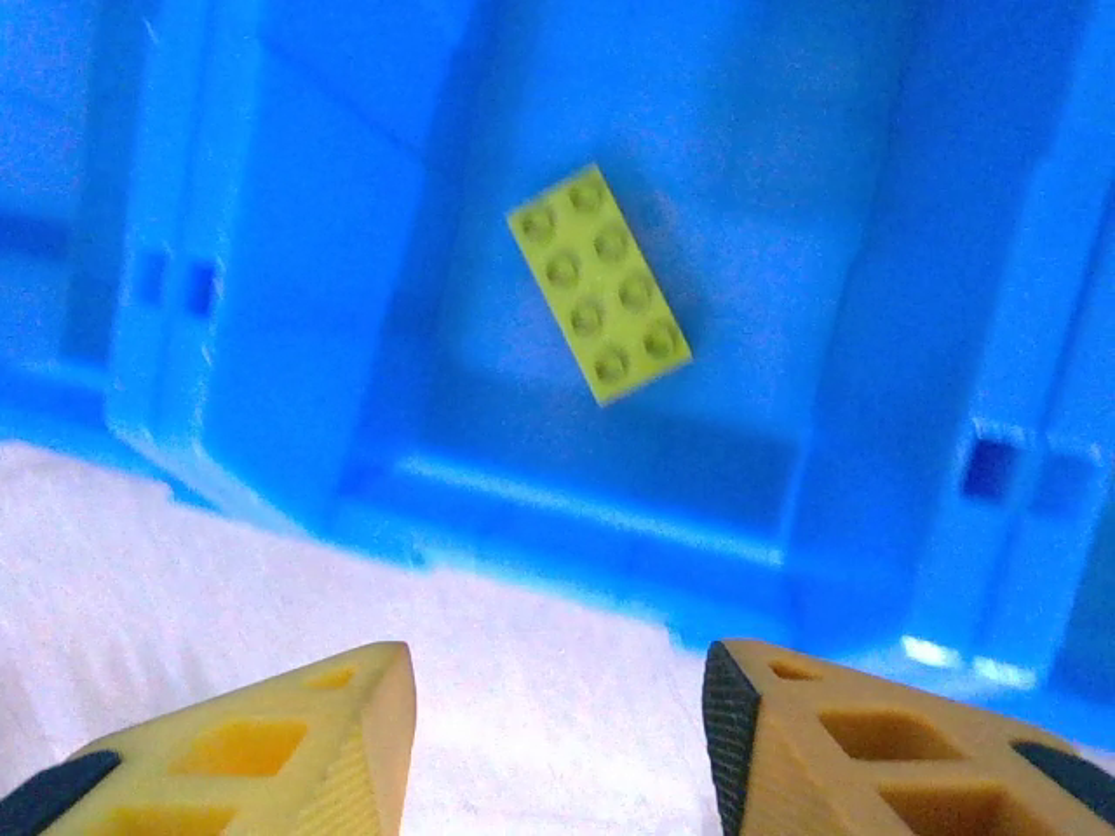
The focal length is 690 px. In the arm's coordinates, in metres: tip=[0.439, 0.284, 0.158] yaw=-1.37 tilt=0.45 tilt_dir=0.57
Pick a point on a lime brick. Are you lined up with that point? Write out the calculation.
Lime brick: pixel (598, 283)
Going straight down, the gripper lands at: (628, 513)
Gap right in the picture ≈ -0.008 m
Gap up in the picture ≈ 0.072 m
Picture right, in the arm's axes = (cos(yaw), sin(yaw)) = (cos(-1.37), sin(-1.37)) = (0.199, -0.980)
Picture up, in the arm's axes = (-sin(yaw), cos(yaw)) = (0.980, 0.199)
Move = gap right × picture right + gap up × picture up = -0.008 × (0.199, -0.980) + 0.072 × (0.980, 0.199) = (0.069, 0.022) m
New position = tip + move = (0.439, 0.284) + (0.069, 0.022) = (0.508, 0.306) m
Distance to move = √(0.069² + 0.022²) = 0.072 m
Lined up (within 0.02 m)? 0.072 ≥ 0.02, so no
